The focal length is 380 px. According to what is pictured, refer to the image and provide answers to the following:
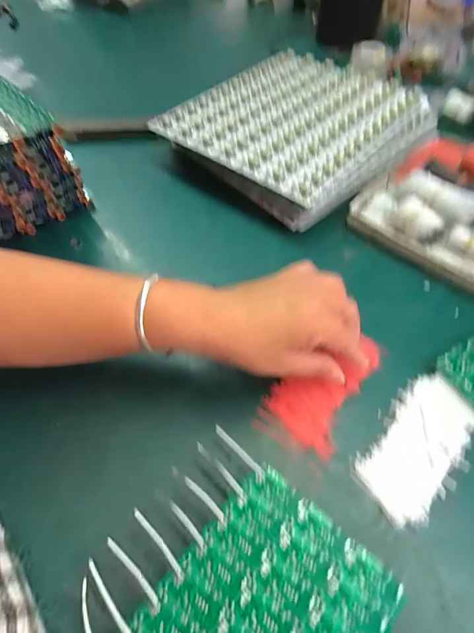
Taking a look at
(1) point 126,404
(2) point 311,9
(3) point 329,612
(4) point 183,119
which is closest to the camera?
(3) point 329,612

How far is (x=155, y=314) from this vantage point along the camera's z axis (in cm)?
25.9

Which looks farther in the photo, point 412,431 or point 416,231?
point 416,231

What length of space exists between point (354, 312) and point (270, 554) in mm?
174

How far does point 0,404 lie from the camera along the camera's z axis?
1.041ft

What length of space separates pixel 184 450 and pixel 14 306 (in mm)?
157

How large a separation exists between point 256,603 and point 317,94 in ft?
1.786

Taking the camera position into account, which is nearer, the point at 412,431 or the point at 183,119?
the point at 412,431

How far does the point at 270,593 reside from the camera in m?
0.225

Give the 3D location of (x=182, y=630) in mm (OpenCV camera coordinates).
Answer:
(-31, 178, 215)

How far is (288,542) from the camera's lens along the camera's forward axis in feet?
0.789

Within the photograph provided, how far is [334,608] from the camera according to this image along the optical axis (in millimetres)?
220

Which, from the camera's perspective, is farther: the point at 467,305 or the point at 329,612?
the point at 467,305

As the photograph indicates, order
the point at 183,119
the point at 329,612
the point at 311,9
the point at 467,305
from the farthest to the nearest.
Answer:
the point at 311,9, the point at 183,119, the point at 467,305, the point at 329,612

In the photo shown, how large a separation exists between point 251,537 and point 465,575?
13.8 centimetres

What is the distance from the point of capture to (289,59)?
53.8cm

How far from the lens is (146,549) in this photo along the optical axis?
25.0 centimetres

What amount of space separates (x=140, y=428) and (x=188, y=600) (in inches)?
4.90

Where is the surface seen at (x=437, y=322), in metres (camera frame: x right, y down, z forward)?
(0.186, 0.005, 0.351)

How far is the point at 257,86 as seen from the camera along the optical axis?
50.3 centimetres

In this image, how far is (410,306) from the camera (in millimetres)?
364

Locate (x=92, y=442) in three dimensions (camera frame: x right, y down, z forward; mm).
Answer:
(-116, 101, 303)

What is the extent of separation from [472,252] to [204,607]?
14.22 inches
